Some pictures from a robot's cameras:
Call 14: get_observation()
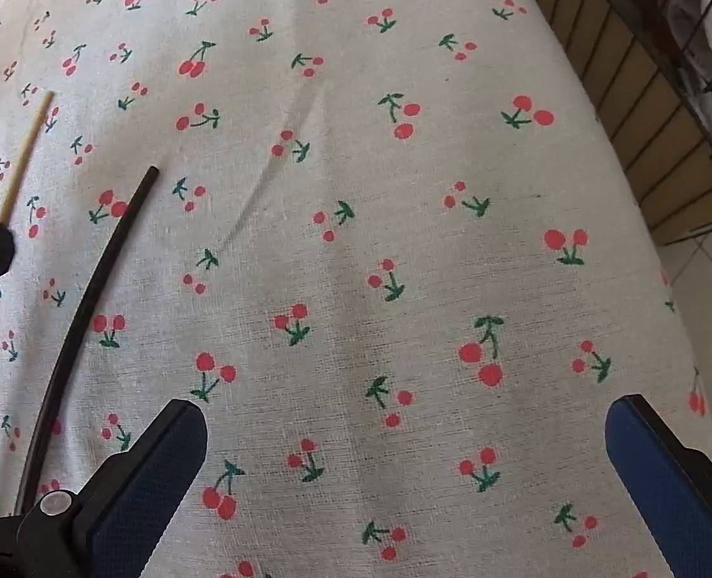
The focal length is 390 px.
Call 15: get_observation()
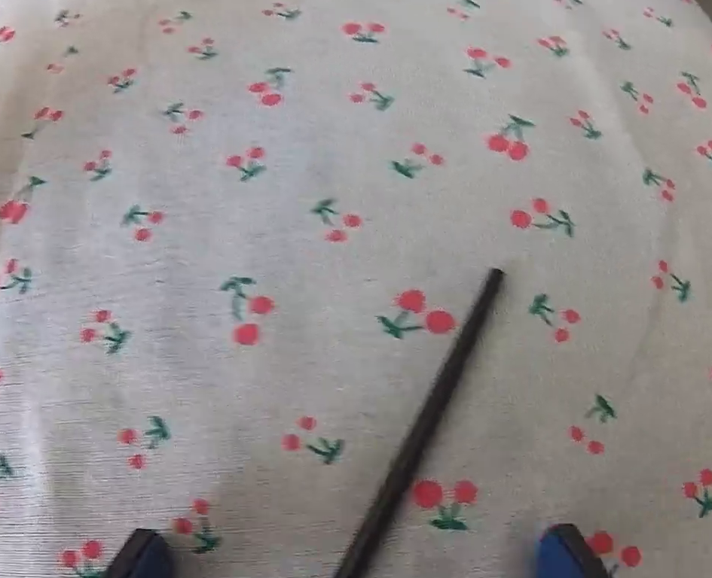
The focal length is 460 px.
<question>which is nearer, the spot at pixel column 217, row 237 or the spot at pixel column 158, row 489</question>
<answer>the spot at pixel column 158, row 489</answer>
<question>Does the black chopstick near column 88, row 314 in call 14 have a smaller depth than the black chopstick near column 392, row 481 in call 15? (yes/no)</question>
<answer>no</answer>
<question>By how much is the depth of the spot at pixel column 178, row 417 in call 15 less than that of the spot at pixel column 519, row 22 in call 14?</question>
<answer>24 mm</answer>
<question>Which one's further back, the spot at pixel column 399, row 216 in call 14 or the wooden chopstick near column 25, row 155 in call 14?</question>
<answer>the wooden chopstick near column 25, row 155 in call 14</answer>
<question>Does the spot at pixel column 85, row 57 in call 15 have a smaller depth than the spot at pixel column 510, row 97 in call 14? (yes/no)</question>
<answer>no</answer>
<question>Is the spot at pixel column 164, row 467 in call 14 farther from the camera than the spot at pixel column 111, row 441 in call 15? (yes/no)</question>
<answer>no</answer>
